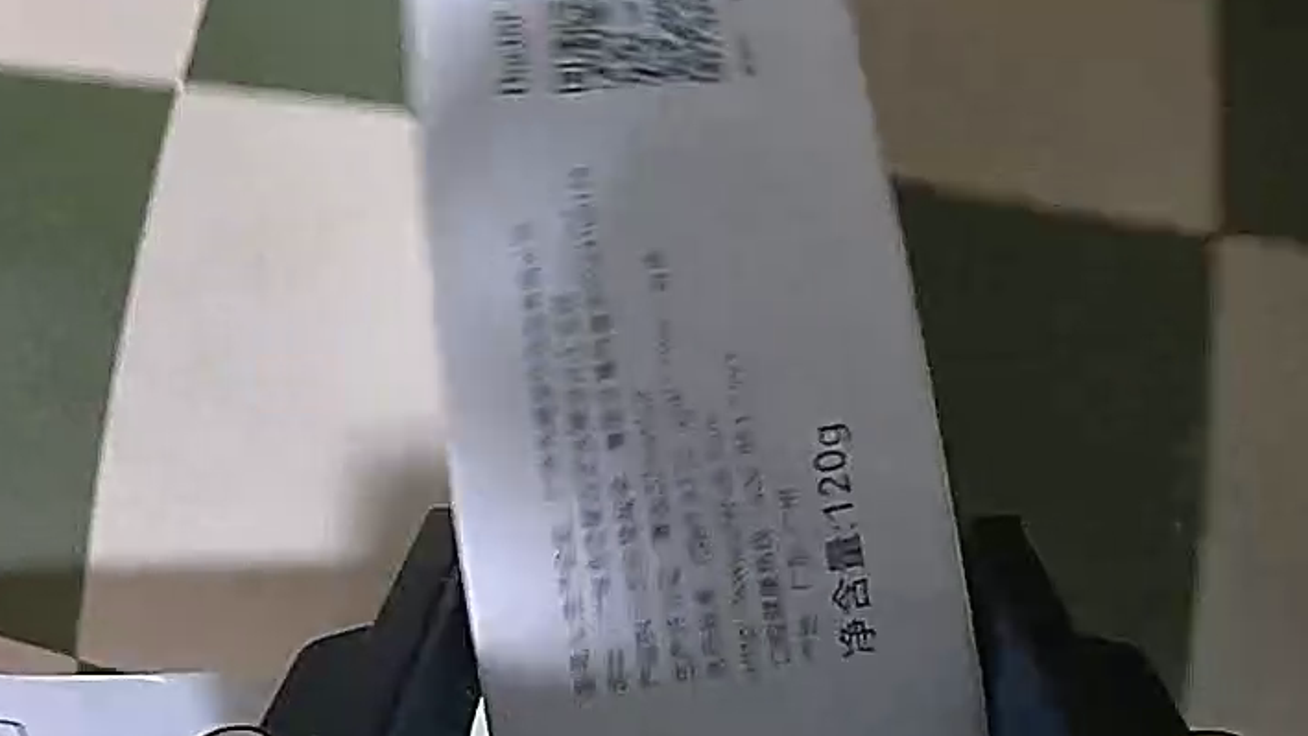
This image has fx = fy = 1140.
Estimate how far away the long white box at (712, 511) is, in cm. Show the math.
Real size ≈ 4.5 cm
Opposite edges: (460, 553), (944, 473)
Size in pixels = √((944 − 460)² + (553 − 473)²) = 491 px
Depth = focal length × real size ÷ size in pixels = 1140 × 4.5 ÷ 491 = 10.4 cm
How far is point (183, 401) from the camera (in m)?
0.12
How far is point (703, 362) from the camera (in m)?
0.10
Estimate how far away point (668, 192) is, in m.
0.11
